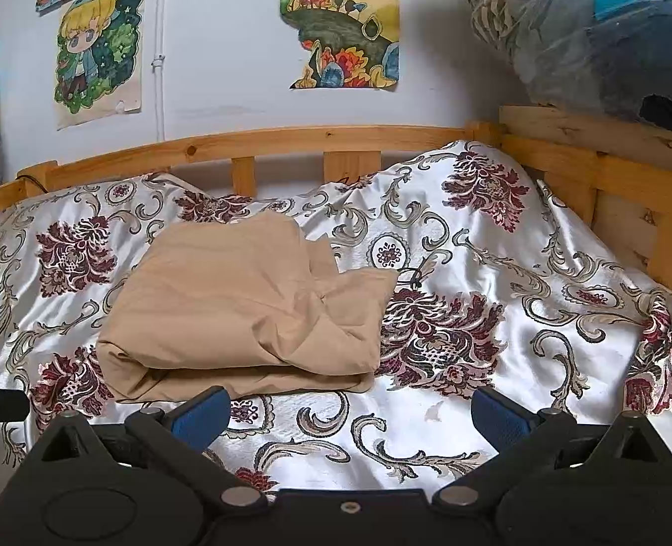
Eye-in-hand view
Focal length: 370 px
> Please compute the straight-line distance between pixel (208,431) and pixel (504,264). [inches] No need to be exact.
Pixel (504,264) lies at a distance from pixel (208,431) of about 17 inches.
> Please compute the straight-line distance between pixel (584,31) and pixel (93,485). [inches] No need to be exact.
Pixel (93,485) lies at a distance from pixel (584,31) of about 23 inches.
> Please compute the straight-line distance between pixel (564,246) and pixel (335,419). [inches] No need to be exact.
Pixel (335,419) lies at a distance from pixel (564,246) of about 15 inches.
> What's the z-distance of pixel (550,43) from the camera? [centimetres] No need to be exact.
Pixel (550,43) has a depth from the camera of 39 centimetres.
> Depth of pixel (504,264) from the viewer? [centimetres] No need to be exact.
Pixel (504,264) lies at roughly 44 centimetres from the camera.
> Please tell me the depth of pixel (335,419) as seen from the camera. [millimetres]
Seen from the camera, pixel (335,419) lies at a depth of 283 millimetres.
